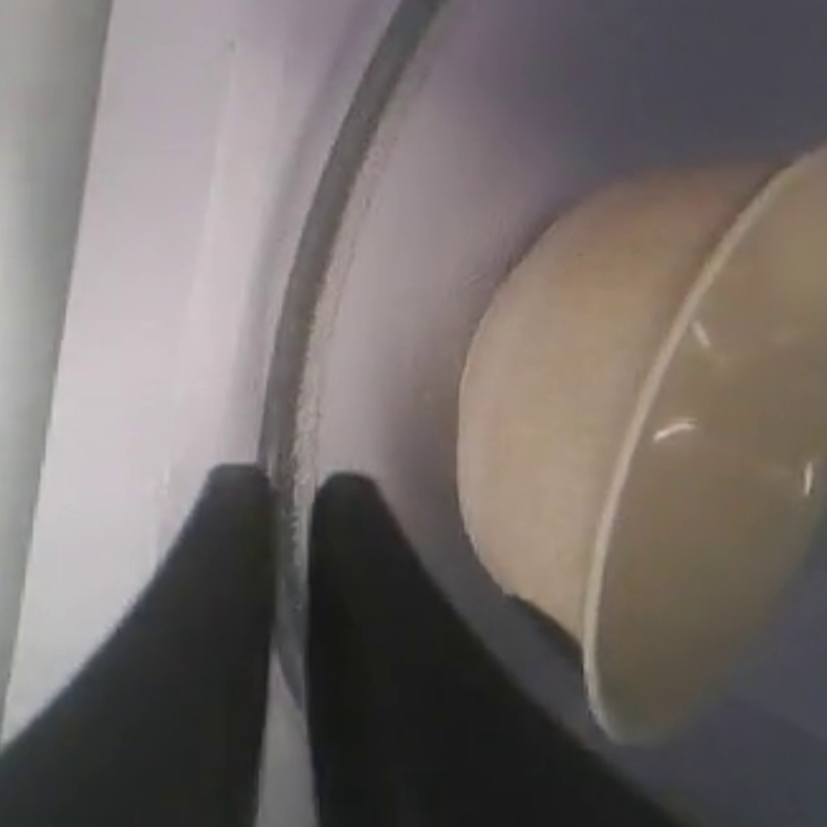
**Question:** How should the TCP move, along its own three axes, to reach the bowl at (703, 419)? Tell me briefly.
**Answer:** It's 3.6 inches right, 2.4 inches down and 6.4 inches forward.

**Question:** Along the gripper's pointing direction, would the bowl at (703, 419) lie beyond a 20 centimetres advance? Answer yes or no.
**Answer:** no

